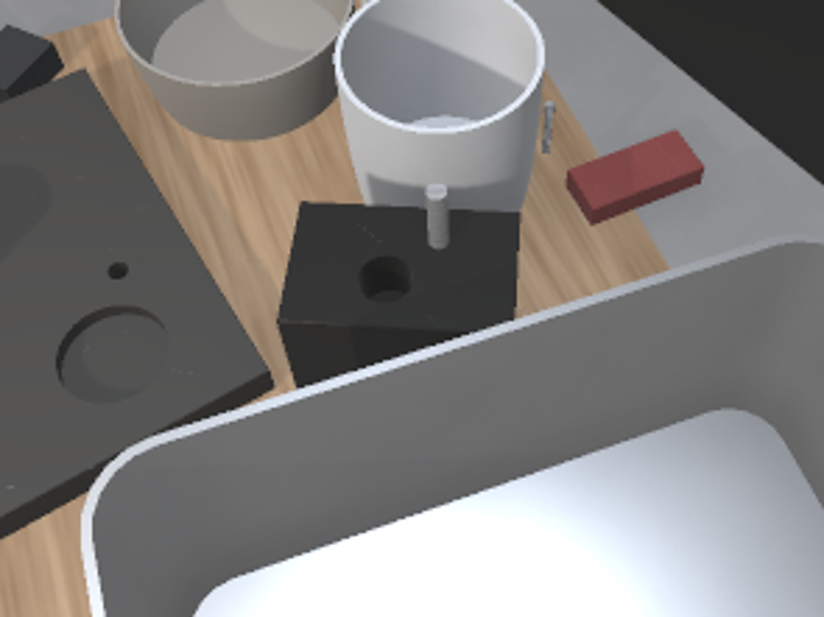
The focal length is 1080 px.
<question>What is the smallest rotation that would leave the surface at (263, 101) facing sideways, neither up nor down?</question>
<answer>9 deg</answer>
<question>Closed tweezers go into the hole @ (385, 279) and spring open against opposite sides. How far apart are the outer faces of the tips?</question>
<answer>20 mm</answer>
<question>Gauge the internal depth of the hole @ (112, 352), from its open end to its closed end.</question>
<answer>8 mm</answer>
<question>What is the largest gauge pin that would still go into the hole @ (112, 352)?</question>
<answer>45 mm</answer>
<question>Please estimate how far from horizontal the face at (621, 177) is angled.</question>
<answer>1 deg</answer>
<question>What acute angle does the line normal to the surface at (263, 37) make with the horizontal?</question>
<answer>90 deg</answer>
